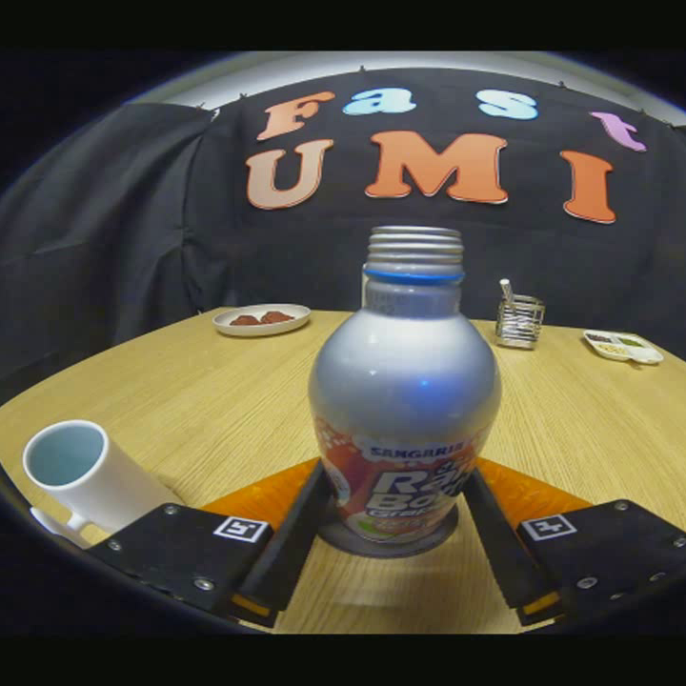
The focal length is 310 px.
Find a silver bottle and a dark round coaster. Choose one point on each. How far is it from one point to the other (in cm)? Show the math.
Silver bottle: at (405, 381), depth ≈ 8.7 cm
Dark round coaster: at (341, 540), depth ≈ 14.0 cm
Difference in the image plane ≈ 11.9 cm
Depth difference = 14.0 - 8.7 = 5.3 cm
Distance = √(difference in the image plane² + depth difference²) = √(11.9² + 5.3²) = 13.0 cm
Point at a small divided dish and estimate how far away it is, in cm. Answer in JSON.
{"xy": [623, 347], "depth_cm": 50.2}
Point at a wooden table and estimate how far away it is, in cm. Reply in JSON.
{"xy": [608, 429], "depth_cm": 26.2}
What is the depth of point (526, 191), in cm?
64.8
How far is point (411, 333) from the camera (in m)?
0.091
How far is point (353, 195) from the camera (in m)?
0.757
